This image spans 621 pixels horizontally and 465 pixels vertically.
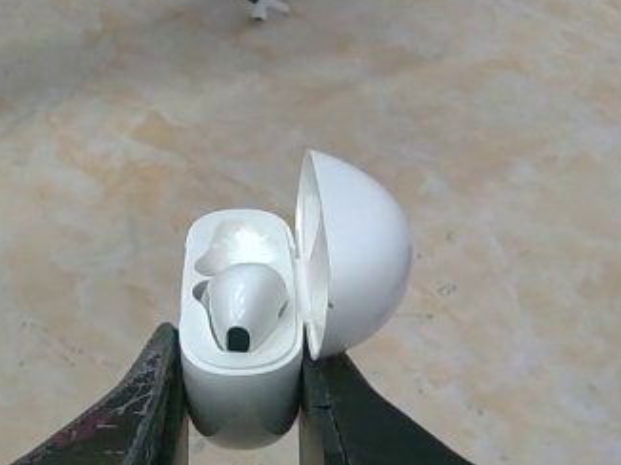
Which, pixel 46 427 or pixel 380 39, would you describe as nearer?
pixel 46 427

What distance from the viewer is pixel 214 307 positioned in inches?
4.74

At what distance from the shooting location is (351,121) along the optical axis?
460 mm

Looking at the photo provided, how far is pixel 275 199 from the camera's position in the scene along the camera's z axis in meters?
0.40

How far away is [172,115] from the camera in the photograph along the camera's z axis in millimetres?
445

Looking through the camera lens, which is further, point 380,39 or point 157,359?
point 380,39

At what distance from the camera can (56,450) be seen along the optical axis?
0.09 metres

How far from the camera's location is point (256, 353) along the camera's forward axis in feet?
0.38

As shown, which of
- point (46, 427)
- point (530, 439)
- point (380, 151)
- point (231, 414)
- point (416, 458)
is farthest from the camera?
point (380, 151)

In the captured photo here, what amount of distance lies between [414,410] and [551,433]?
0.06 m

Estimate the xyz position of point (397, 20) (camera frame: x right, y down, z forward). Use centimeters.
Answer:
(6.3, -15.6, 55.2)

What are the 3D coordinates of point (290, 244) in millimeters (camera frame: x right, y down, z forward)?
(-4, 2, 137)

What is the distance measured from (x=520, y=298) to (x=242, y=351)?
0.28 meters

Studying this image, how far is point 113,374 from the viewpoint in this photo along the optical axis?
1.035 ft

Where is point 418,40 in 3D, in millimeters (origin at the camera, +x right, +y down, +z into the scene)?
(76, -135, 533)

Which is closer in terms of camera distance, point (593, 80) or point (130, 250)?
point (130, 250)

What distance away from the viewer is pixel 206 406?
0.12 metres

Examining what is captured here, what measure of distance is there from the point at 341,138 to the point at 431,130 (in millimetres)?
57

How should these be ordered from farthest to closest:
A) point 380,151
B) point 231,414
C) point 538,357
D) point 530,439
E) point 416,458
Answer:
1. point 380,151
2. point 538,357
3. point 530,439
4. point 231,414
5. point 416,458

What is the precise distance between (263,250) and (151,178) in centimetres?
28.1

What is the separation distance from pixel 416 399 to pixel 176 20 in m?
0.33

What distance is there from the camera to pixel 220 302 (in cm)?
12.0

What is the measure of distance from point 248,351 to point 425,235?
0.29m
